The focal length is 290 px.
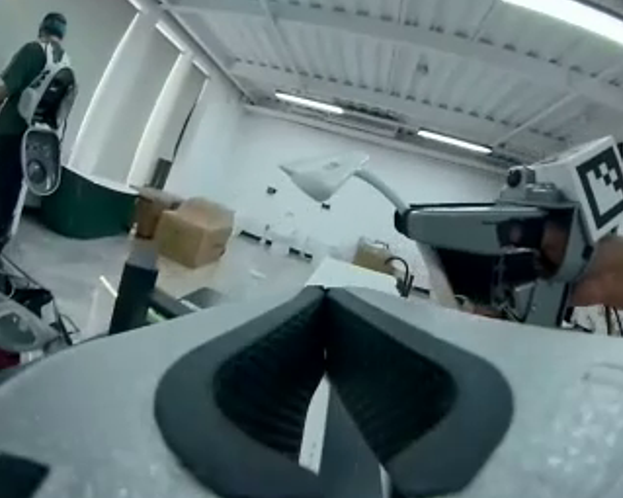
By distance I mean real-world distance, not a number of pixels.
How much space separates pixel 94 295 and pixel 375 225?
4.005 meters

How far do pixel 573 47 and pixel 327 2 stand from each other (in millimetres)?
2298

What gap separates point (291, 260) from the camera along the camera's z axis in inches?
191.45

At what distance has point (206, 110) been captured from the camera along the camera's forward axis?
442.8 centimetres

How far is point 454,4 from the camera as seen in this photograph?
161.0cm

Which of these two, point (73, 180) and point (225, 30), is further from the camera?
point (225, 30)

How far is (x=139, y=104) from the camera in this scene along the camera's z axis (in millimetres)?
3259

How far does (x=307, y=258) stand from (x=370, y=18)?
12.538 feet

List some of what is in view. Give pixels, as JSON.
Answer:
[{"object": "squeegee", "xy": [329, 172]}]

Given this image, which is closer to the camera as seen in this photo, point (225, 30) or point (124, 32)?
point (124, 32)

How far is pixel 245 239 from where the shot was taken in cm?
521.5

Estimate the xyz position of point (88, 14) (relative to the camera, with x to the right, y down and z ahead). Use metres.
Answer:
(-2.319, -2.087, 1.905)

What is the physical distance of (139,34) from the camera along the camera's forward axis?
2553mm

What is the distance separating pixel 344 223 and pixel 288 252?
107.8 centimetres

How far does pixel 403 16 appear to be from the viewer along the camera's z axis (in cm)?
195.5

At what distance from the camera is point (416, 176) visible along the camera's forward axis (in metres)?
4.630

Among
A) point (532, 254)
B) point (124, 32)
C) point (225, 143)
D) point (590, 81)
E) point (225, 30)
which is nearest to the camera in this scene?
point (532, 254)

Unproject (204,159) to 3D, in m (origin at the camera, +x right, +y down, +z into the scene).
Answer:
(-1.854, -1.441, 4.734)
